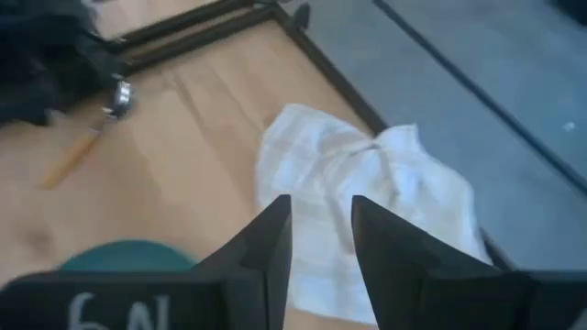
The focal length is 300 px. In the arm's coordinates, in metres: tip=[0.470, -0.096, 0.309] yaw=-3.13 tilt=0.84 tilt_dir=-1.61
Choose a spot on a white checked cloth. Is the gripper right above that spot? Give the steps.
White checked cloth: pixel (323, 163)
Going straight down, the gripper lands at: (285, 291)
Gap right in the picture ≈ 0.050 m
Gap up in the picture ≈ 0.167 m
Picture right, in the arm's axes = (cos(yaw), sin(yaw)) = (cos(-3.13), sin(-3.13)) = (-1.000, -0.012)
Picture up, in the arm's axes = (-sin(yaw), cos(yaw)) = (0.012, -1.000)
Move = gap right × picture right + gap up × picture up = 0.050 × (-1.000, -0.012) + 0.167 × (0.012, -1.000) = (-0.048, -0.168) m
Goal = tip + move = (0.470, -0.096) + (-0.048, -0.168) = (0.422, -0.264) m
Distance to move = √((-0.048)² + (-0.168)²) = 0.175 m
Lined up (within 0.02 m)? 0.175 ≥ 0.02, so no
